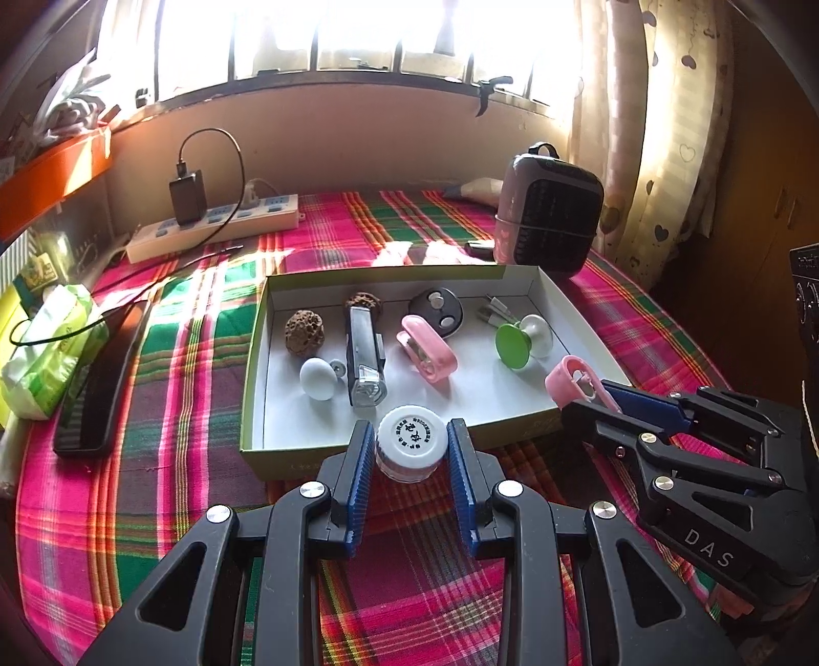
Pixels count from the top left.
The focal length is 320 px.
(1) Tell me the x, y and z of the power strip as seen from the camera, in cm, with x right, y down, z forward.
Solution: (-16.2, -16.4, 33.9)
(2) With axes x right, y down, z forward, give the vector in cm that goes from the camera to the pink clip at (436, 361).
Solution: (1.7, 0.9, 19.5)
